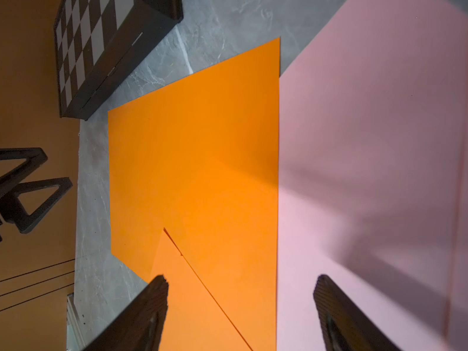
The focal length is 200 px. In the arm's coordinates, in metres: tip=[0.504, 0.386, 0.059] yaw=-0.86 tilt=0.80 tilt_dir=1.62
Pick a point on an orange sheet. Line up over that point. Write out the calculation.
Orange sheet: pixel (197, 152)
Spot straight below the gripper: (285, 255)
Error right in the image: about -0.086 m
Error up in the image: about 0.066 m
Image right, in the arm's axes = (cos(yaw), sin(yaw)) = (cos(-0.86), sin(-0.86)) = (0.652, -0.758)
Image up, in the arm's axes = (-sin(yaw), cos(yaw)) = (0.758, 0.652)
Move = error right * image right + error up * image up = -0.086 * (0.652, -0.758) + 0.066 * (0.758, 0.652) = (-0.006, 0.108) m
Goal = tip + move = (0.504, 0.386) + (-0.006, 0.108) = (0.498, 0.494) m
Distance to move = sqrt((-0.006)^2 + 0.108^2) = 0.108 m
Lined up to begin with (within 0.02 m)? 0.108 >= 0.02, so no
